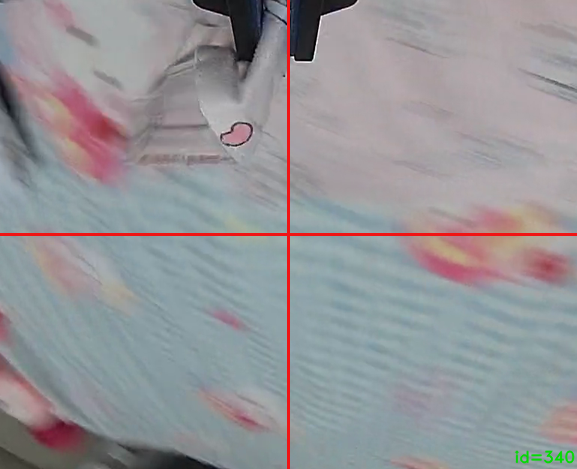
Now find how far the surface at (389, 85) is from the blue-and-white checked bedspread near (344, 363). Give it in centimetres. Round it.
34
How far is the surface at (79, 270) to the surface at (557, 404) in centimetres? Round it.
60
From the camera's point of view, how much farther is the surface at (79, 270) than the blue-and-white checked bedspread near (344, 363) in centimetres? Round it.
9
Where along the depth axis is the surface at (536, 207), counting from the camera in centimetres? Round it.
25
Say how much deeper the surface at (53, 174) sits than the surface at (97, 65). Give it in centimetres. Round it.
15
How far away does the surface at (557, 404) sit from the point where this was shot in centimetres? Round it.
41
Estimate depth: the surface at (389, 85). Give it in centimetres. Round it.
23
